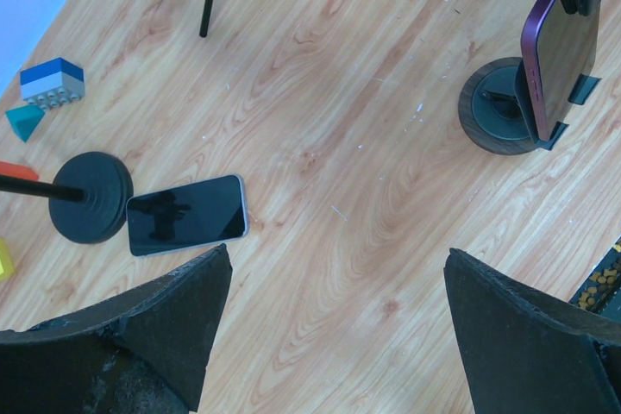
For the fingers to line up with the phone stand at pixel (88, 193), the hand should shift 11.7 in left.
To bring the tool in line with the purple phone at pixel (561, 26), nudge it right.
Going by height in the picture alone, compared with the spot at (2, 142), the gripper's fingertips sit lower.
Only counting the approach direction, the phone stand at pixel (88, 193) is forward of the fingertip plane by 8.2 in.
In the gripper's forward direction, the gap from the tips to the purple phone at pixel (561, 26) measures 4.8 in.
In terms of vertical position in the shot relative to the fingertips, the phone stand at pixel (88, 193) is further up.
